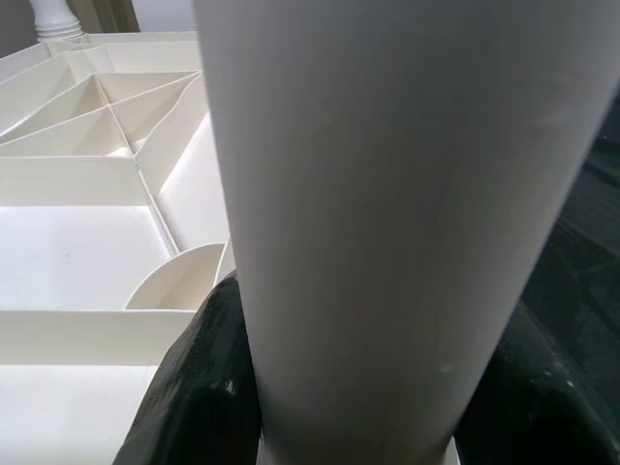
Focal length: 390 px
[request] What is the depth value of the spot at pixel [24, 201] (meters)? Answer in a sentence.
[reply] The image puts the spot at pixel [24, 201] at a depth of 0.225 m.
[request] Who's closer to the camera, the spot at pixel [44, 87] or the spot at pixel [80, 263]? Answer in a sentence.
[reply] Comparing the spot at pixel [44, 87] and the spot at pixel [80, 263], the smaller distance from the camera belongs to the spot at pixel [80, 263].
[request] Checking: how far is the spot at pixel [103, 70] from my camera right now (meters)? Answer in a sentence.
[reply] The distance from the camera to the spot at pixel [103, 70] is 0.387 m.
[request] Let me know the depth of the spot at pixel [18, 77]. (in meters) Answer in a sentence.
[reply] The depth of the spot at pixel [18, 77] is 0.365 m.
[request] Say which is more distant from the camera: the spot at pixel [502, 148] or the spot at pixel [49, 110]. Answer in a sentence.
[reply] Seen from the camera, of the spot at pixel [502, 148] and the spot at pixel [49, 110] the further one is the spot at pixel [49, 110].
